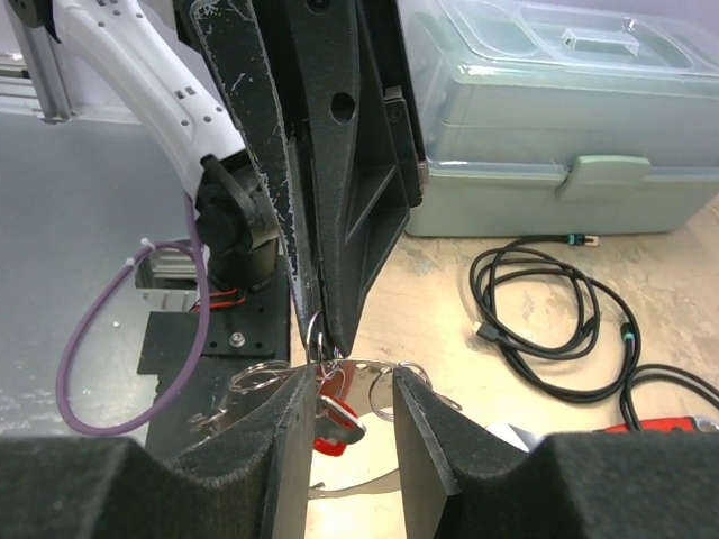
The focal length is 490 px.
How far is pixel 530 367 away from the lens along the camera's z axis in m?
0.484

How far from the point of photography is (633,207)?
0.591 meters

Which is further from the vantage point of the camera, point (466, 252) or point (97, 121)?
point (97, 121)

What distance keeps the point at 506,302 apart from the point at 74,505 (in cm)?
53.7

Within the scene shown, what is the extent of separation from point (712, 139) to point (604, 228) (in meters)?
0.147

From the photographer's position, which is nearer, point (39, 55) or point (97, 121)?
point (39, 55)

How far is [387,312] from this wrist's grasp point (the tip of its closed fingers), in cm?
35.9

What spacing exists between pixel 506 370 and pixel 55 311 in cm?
42.7

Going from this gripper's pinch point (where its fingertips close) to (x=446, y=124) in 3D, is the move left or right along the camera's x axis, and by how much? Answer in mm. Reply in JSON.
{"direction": "right", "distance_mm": 85}

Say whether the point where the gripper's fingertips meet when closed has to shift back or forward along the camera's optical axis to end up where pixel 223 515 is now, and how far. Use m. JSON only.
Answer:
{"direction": "back", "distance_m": 0.099}

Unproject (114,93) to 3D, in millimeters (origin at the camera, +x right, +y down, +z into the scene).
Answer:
(-322, -230, 639)

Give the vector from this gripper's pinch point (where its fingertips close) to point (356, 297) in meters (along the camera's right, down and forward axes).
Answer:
(0.001, -0.018, 0.026)

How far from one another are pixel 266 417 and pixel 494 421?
386mm

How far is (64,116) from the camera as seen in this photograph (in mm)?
625

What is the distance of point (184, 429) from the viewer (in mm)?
388

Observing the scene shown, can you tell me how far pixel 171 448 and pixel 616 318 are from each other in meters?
0.475

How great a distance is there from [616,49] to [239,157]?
0.420m

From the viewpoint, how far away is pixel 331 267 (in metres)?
0.157

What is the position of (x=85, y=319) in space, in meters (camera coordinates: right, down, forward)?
(-0.245, 0.045, 0.435)

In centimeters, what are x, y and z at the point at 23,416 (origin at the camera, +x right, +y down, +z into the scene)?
(-26.2, 11.4, 37.5)

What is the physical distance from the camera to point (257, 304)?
47.3 cm

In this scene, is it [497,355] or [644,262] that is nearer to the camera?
[497,355]

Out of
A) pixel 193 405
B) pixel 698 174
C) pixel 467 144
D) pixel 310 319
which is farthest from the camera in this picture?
pixel 698 174

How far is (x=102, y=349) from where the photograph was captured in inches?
16.65

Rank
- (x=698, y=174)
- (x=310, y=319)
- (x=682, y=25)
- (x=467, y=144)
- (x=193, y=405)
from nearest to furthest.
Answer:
(x=310, y=319) < (x=193, y=405) < (x=467, y=144) < (x=698, y=174) < (x=682, y=25)

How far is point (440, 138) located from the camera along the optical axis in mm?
481

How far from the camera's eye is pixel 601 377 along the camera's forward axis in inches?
19.21
